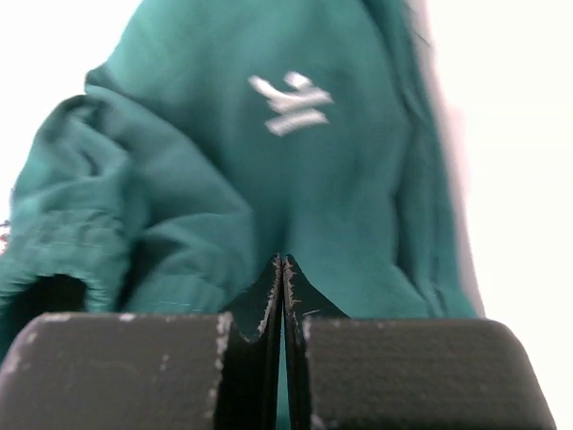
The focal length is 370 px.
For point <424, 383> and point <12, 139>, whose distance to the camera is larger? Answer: point <12, 139>
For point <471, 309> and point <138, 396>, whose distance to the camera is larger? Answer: point <471, 309>
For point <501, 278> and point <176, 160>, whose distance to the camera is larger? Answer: point <176, 160>
